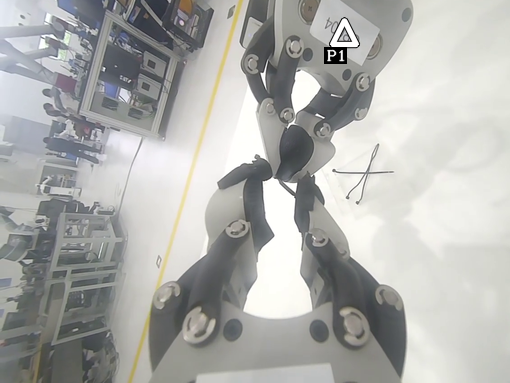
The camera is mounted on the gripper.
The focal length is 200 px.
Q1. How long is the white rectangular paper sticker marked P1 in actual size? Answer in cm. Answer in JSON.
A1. {"estimate_cm": 3.5}

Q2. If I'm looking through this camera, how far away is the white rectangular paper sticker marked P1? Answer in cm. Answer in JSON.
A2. {"estimate_cm": 10.4}

